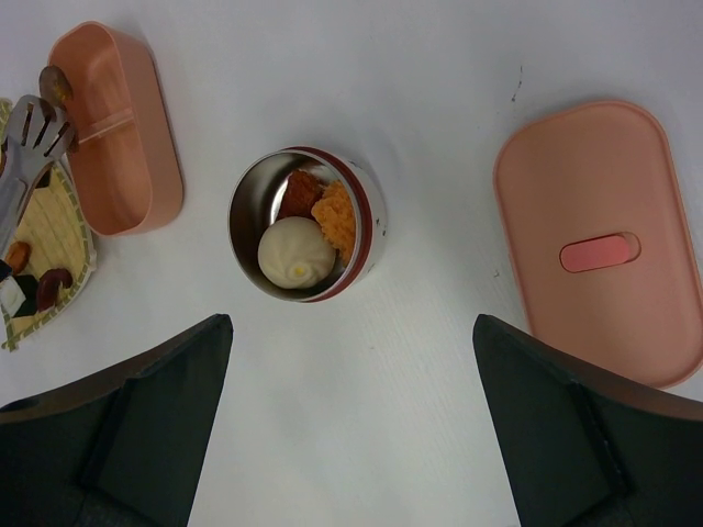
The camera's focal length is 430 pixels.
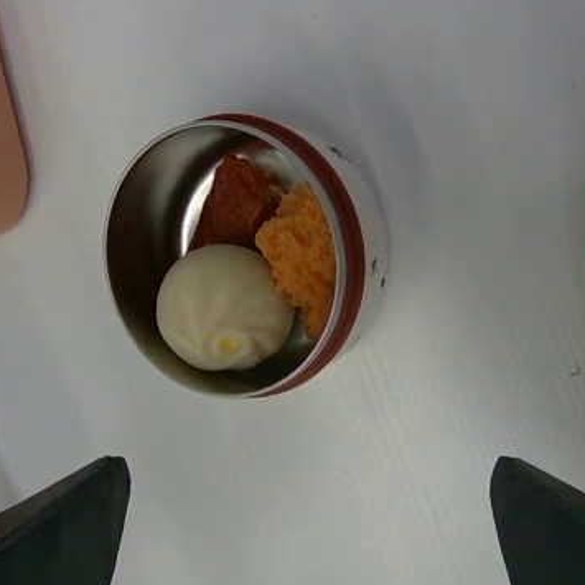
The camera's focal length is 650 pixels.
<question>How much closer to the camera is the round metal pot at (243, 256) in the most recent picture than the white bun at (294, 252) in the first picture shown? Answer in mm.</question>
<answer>45 millimeters</answer>
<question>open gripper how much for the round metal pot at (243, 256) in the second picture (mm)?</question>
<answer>119 millimeters</answer>
